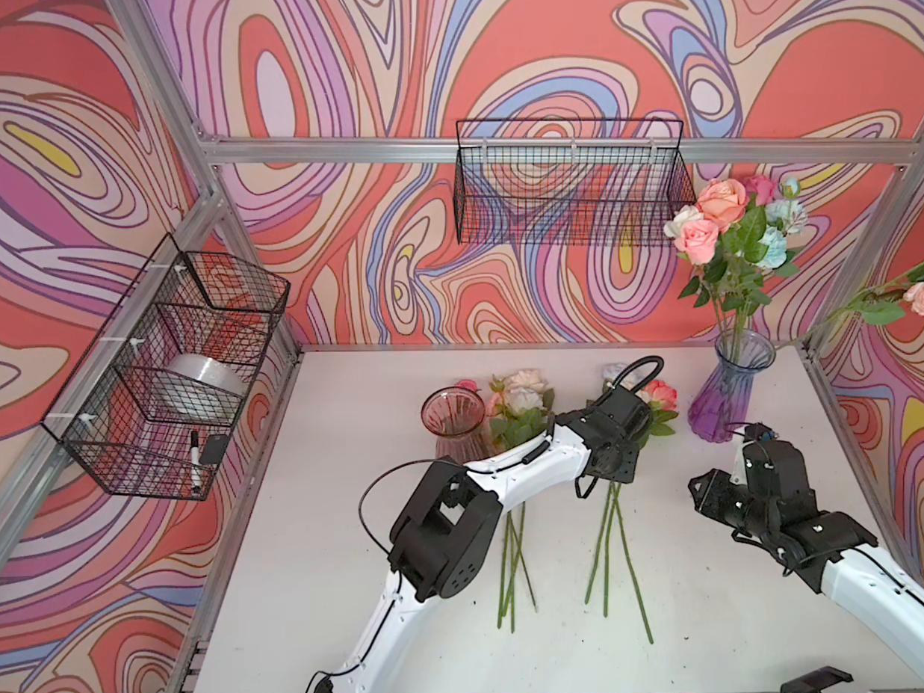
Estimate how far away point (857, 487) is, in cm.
102.1
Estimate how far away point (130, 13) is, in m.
0.745
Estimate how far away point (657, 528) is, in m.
0.955
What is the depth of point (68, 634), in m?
0.663
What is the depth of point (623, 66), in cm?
85.8
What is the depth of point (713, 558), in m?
0.932
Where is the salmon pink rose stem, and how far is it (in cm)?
(722, 202), 77.9 cm
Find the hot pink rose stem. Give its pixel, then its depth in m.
(763, 190), 0.881 m
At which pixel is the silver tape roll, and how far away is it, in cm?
(194, 374), 75.1 cm
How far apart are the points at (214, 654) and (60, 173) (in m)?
0.683
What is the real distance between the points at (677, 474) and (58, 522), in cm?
91.4
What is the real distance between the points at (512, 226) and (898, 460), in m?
0.845
